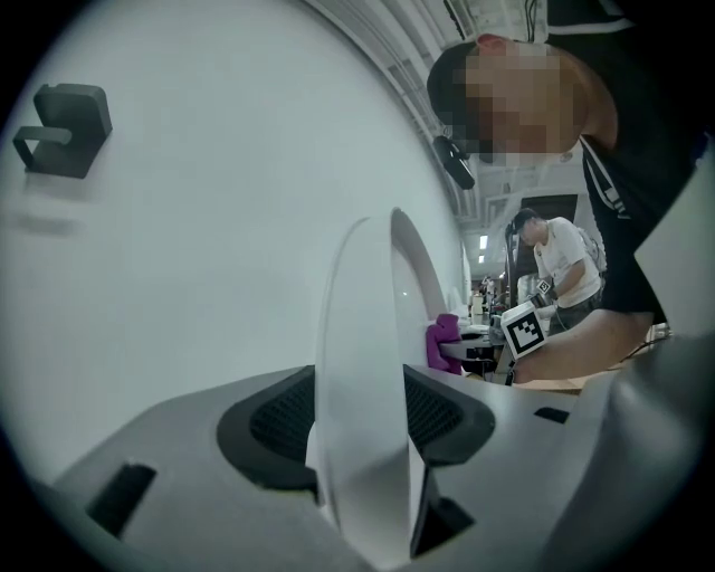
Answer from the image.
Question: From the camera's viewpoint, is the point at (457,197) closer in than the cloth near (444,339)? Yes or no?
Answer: No

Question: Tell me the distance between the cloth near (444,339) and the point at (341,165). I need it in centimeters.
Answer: Roughly 57.1 cm in a straight line.

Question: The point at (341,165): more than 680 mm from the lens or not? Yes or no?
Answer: No

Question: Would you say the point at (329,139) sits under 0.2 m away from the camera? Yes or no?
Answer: No

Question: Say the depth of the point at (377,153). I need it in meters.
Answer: I'd say 0.677 m.

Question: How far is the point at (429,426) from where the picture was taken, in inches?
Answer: Depth: 2.3 in.

